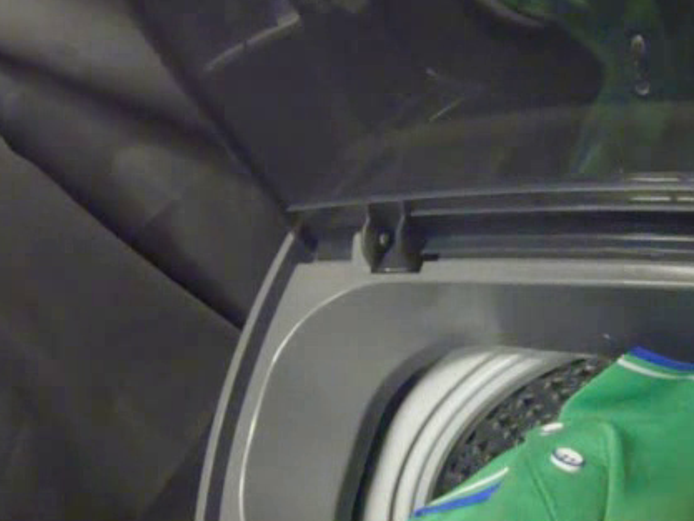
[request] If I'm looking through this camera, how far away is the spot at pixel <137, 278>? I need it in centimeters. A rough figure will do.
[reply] Measured from the camera, the spot at pixel <137, 278> is 87 cm away.
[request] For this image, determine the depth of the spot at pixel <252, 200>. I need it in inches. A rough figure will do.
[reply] The spot at pixel <252, 200> has a depth from the camera of 36 in.
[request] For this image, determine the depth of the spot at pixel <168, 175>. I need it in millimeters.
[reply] The distance from the camera to the spot at pixel <168, 175> is 825 mm.
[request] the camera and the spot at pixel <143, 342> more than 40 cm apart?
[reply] yes
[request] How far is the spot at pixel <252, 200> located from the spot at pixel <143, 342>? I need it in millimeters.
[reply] The Euclidean distance from the spot at pixel <252, 200> to the spot at pixel <143, 342> measures 333 mm.
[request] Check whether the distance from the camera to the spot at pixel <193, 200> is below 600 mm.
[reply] no
